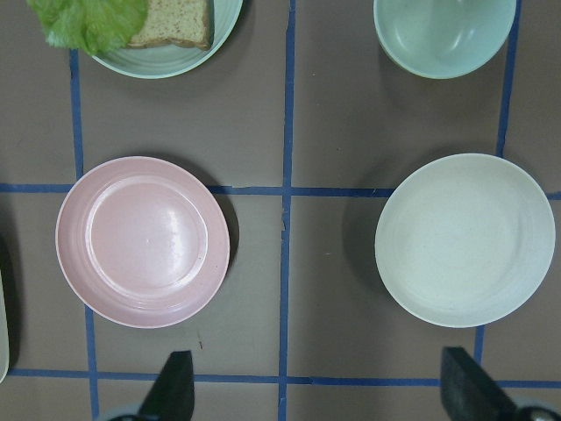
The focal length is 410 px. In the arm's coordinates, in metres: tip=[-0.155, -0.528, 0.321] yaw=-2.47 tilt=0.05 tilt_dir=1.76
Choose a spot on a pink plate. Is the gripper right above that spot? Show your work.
Pink plate: at (142, 241)
Where the gripper would land: (299, 219)
Error right in the image ~ -0.190 m
Error up in the image ~ -0.027 m
Image right, in the arm's axes = (cos(yaw), sin(yaw)) = (cos(-2.47), sin(-2.47)) = (-0.783, -0.622)
Image up, in the arm's axes = (-sin(yaw), cos(yaw)) = (0.622, -0.783)
Move = error right * image right + error up * image up = -0.190 * (-0.783, -0.622) + (-0.027) * (0.622, -0.783) = (0.132, 0.139) m
New position = tip + move = (-0.155, -0.528) + (0.132, 0.139) = (-0.023, -0.389) m
Length of the move = sqrt(0.132**2 + 0.139**2) = 0.192 m
Lined up (within 0.02 m)? 0.192 >= 0.02, so no
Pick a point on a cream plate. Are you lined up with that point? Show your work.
Cream plate: at (465, 239)
Where the gripper would land: (299, 219)
Error right in the image ~ 0.194 m
Error up in the image ~ -0.024 m
Image right, in the arm's axes = (cos(yaw), sin(yaw)) = (cos(-2.47), sin(-2.47)) = (-0.783, -0.622)
Image up, in the arm's axes = (-sin(yaw), cos(yaw)) = (0.622, -0.783)
Move = error right * image right + error up * image up = 0.194 * (-0.783, -0.622) + (-0.024) * (0.622, -0.783) = (-0.167, -0.102) m
New position = tip + move = (-0.155, -0.528) + (-0.167, -0.102) = (-0.322, -0.630) m
Length of the move = sqrt((-0.167)**2 + (-0.102)**2) = 0.196 m
Lined up (within 0.02 m)? 0.196 >= 0.02, so no
